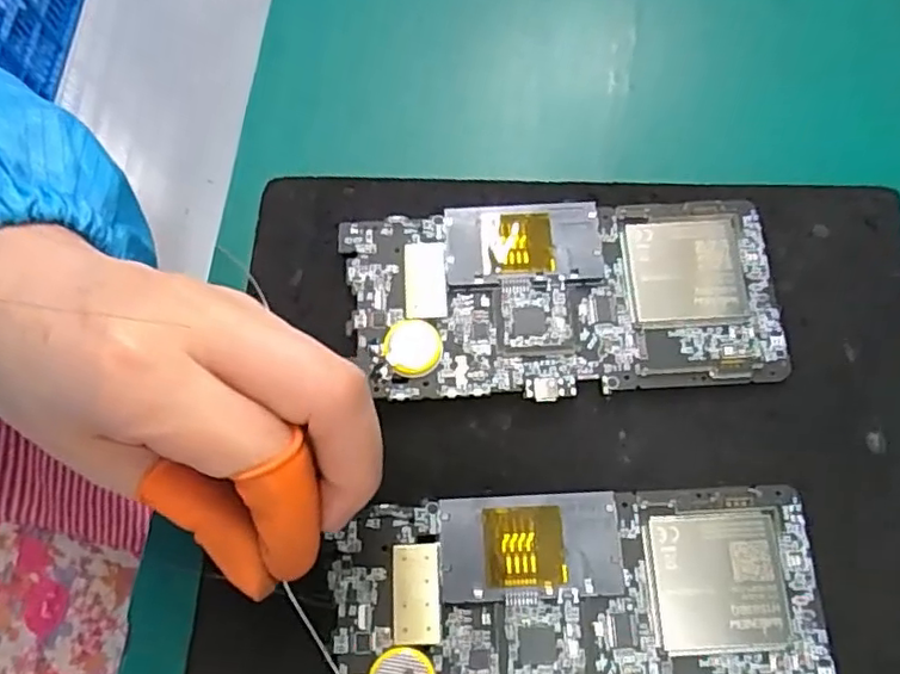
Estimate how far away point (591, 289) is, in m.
0.242
